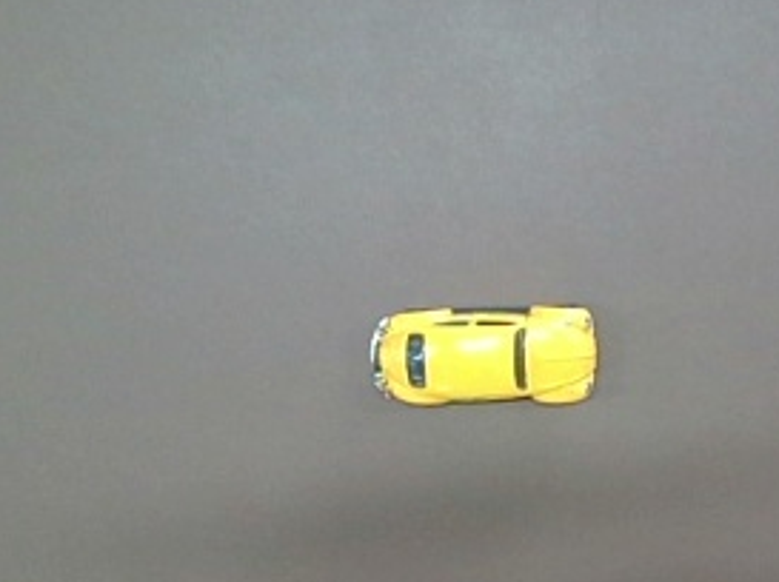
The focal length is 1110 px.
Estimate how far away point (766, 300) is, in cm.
56.1
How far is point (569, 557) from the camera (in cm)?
57.9
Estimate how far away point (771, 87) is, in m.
0.543
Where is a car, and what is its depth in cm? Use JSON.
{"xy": [486, 358], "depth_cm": 52.5}
